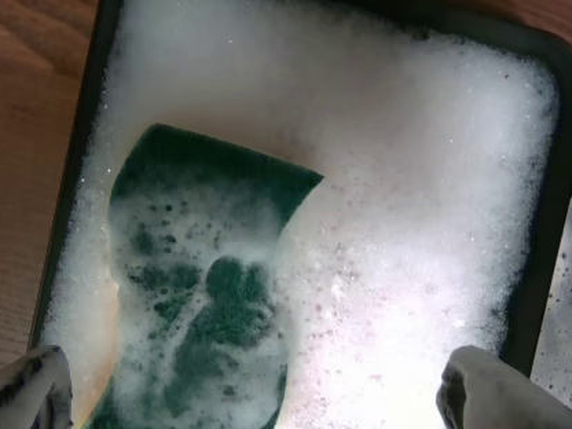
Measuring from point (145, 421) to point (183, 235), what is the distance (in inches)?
2.61

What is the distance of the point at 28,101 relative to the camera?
181 mm

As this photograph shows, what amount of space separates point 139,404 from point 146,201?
71mm

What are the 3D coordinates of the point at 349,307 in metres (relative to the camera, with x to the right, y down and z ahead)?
(0.026, 0.039, 0.188)

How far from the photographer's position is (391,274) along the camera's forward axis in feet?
0.622

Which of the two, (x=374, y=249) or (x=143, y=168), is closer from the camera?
(x=143, y=168)

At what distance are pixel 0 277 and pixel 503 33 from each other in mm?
228

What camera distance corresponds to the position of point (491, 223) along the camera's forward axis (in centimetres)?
19.1

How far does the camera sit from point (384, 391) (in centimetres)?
19.1

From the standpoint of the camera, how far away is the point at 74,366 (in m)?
0.154

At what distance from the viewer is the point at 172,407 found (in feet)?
0.509

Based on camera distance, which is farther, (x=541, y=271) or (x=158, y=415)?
(x=541, y=271)

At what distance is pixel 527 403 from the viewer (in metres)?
0.072

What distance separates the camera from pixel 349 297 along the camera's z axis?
187 millimetres

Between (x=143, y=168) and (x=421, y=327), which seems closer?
(x=143, y=168)

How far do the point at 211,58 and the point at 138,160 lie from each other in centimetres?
4.8

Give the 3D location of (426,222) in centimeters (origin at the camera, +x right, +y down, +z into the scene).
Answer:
(5.8, 0.3, 19.0)
